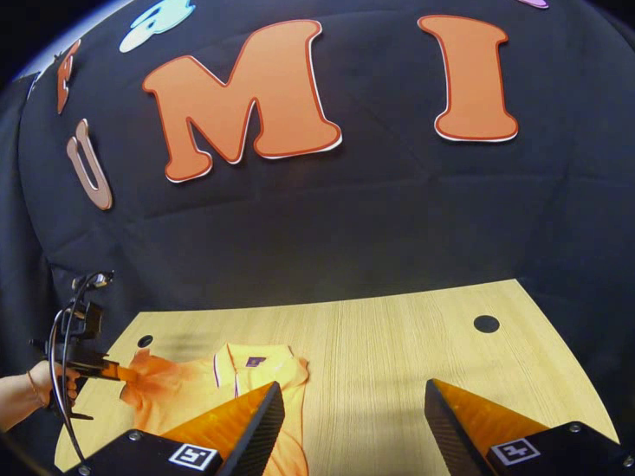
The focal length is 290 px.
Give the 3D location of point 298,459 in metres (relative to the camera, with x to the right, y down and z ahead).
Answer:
(-0.038, 0.344, 0.267)

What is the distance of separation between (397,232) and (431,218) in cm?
7.4

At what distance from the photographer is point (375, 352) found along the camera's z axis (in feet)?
1.497

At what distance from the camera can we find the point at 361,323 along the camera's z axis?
1.790ft

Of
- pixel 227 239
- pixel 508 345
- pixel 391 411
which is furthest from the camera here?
pixel 227 239

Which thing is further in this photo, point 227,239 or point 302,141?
point 227,239

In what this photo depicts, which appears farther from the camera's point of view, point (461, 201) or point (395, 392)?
point (461, 201)

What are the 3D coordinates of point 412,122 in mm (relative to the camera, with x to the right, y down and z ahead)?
(149, -221, 403)

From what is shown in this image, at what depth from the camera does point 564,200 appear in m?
0.400

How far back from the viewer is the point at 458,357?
389 millimetres

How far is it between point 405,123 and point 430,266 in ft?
1.098

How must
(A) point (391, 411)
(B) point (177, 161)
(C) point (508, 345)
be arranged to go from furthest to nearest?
1. (B) point (177, 161)
2. (C) point (508, 345)
3. (A) point (391, 411)

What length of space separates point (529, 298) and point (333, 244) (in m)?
0.458

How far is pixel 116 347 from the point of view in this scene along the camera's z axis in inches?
23.82

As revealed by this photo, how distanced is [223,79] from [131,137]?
0.266 meters

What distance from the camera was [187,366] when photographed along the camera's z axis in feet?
1.620

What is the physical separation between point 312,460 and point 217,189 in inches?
21.74

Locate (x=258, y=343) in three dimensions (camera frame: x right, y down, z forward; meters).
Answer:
(-0.132, 0.252, 0.550)

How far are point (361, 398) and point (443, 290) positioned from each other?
349mm

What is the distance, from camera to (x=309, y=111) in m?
0.417

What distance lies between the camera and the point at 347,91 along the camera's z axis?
1.280 feet

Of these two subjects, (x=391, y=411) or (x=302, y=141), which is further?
(x=302, y=141)

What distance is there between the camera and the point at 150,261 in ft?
2.171
